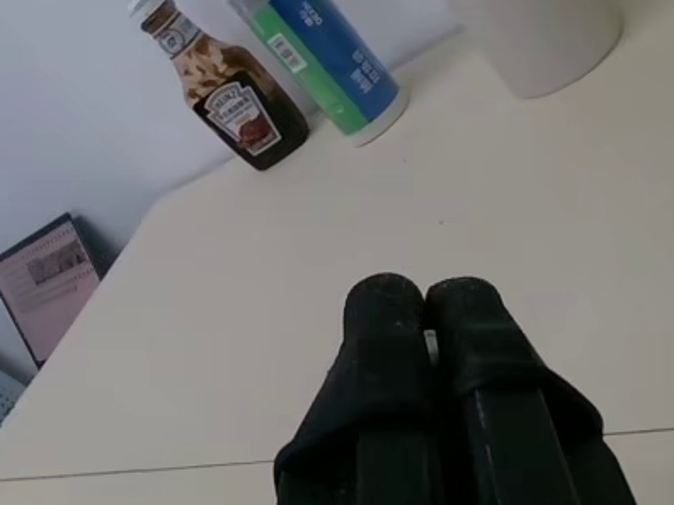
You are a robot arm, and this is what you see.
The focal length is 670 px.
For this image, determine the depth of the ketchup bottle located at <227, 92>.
64.2 centimeters from the camera.

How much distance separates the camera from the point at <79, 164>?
92.0 centimeters, roughly.

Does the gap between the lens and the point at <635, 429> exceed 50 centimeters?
no

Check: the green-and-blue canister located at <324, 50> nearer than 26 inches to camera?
yes

